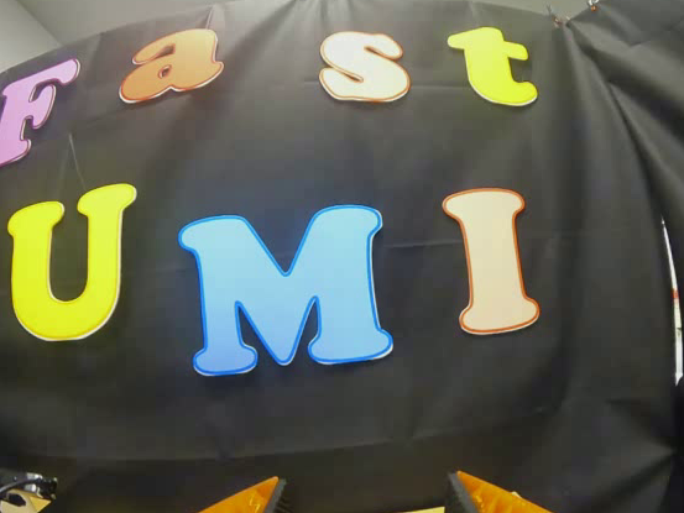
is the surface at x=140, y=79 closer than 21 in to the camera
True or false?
false
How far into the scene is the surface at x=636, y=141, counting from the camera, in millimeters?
604
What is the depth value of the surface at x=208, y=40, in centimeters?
69.2
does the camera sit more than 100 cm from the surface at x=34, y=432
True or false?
false
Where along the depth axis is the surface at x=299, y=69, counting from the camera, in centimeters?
68.8
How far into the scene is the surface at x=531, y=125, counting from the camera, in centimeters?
69.3
